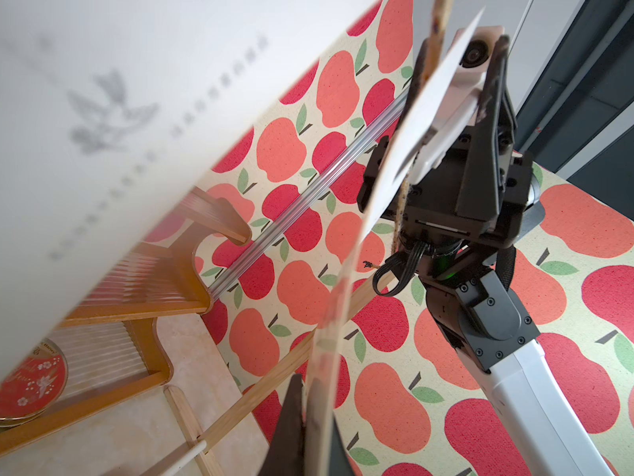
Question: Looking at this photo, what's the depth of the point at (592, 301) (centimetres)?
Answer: 61.0 cm

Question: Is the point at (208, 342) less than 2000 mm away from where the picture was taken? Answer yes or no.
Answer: Yes

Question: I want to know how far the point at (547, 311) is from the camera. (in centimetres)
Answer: 62.4 cm

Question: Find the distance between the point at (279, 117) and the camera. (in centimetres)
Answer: 59.3 cm

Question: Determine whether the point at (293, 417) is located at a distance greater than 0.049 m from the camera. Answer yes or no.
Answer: Yes

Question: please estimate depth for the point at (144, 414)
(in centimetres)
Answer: 42.1 cm

